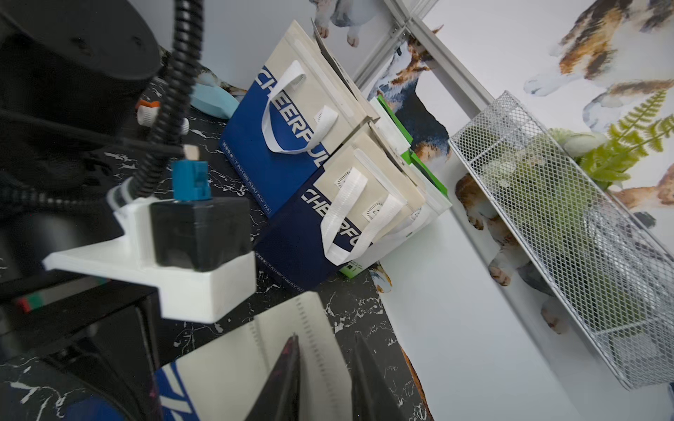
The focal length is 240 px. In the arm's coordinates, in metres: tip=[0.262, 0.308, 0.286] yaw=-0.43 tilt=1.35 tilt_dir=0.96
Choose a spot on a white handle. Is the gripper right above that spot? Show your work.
White handle: at (293, 76)
Going straight down, the gripper lands at: (323, 350)
Error right in the image ≈ -0.043 m
Error up in the image ≈ 0.383 m
Image right, in the arm's axes = (cos(yaw), sin(yaw)) = (cos(-0.43), sin(-0.43)) = (0.909, -0.417)
Image up, in the arm's axes = (-sin(yaw), cos(yaw)) = (0.417, 0.909)
Move = error right × image right + error up × image up = -0.043 × (0.909, -0.417) + 0.383 × (0.417, 0.909) = (0.121, 0.366) m
Target = tip + move = (0.262, 0.308) + (0.121, 0.366) = (0.383, 0.674) m
Distance to move = √(0.121² + 0.366²) = 0.385 m
Lined up (within 0.02 m)? 0.385 ≥ 0.02, so no
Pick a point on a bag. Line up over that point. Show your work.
Bag: at (363, 193)
Going straight down, the gripper lands at: (323, 350)
Error right in the image ≈ 0.090 m
Error up in the image ≈ 0.205 m
Image right, in the arm's axes = (cos(yaw), sin(yaw)) = (cos(-0.43), sin(-0.43)) = (0.909, -0.417)
Image up, in the arm's axes = (-sin(yaw), cos(yaw)) = (0.417, 0.909)
Move = error right × image right + error up × image up = 0.090 × (0.909, -0.417) + 0.205 × (0.417, 0.909) = (0.167, 0.149) m
Target = tip + move = (0.262, 0.308) + (0.167, 0.149) = (0.429, 0.457) m
Distance to move = √(0.167² + 0.149²) = 0.224 m
Already lined up (within 0.02 m)? 0.224 ≥ 0.02, so no
